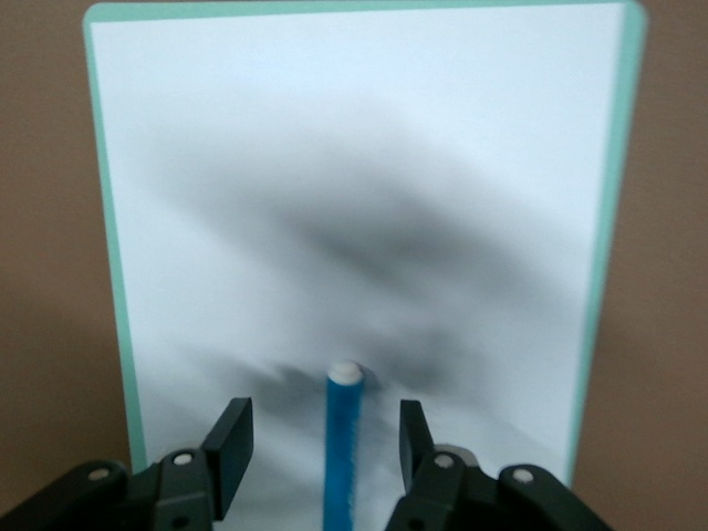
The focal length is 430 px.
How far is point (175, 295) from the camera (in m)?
0.201
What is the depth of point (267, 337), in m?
0.200
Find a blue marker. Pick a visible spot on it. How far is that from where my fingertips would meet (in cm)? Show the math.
Where the fingertips would meet: at (328, 423), depth ≈ 16.4 cm
Blue marker: at (345, 376), depth ≈ 19.5 cm
Forward = object depth - fingertip depth = 19.5 - 16.4 = 3.1 cm
Right of the fingertips ≈ 0.6 cm
Down from the fingertips ≈ -1.0 cm
Total distance = sqrt(forward^2 + right^2 + down^2) = sqrt(3.1^2 + 0.6^2 + (-1.0)^2) = 3.3 cm
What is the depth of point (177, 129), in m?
0.184
